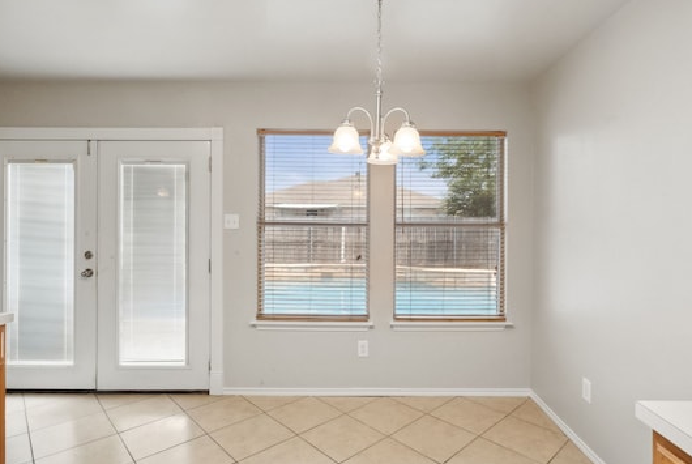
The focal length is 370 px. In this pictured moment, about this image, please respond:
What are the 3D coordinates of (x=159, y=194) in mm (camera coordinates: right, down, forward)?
(-1435, -299, 2987)

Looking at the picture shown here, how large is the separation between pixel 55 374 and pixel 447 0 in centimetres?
375

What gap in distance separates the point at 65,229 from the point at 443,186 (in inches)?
116

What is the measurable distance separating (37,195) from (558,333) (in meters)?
3.96

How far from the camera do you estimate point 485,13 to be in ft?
6.20

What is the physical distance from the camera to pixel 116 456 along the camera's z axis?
2226 millimetres

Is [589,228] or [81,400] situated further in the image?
[81,400]

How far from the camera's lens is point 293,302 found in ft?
9.79

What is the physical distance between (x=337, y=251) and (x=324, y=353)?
2.63ft

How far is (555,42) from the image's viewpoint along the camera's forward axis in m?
2.15

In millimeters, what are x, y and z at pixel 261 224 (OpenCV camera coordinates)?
(-650, -65, 2965)

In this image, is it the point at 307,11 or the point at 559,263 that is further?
the point at 559,263

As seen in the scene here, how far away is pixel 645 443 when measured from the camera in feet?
5.39

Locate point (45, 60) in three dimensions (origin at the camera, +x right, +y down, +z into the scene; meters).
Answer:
(-2.02, -1.16, 2.62)

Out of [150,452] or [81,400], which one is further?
[81,400]

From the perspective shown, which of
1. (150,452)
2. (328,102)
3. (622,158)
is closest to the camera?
(622,158)

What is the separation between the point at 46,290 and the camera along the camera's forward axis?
3.04m

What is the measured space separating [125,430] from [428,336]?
213 centimetres

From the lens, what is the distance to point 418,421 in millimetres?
2517

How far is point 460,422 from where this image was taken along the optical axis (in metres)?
2.48

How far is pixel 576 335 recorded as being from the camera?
7.20ft

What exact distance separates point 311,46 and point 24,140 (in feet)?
7.85

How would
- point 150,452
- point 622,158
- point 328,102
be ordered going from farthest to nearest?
point 328,102, point 150,452, point 622,158
